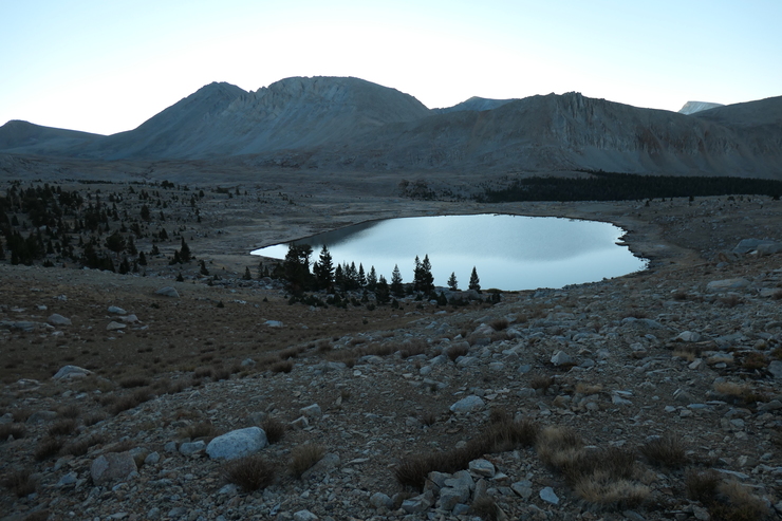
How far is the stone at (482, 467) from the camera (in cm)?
437.6
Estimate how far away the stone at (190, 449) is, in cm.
480.0
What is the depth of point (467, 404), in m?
5.62
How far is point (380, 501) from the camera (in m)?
3.86
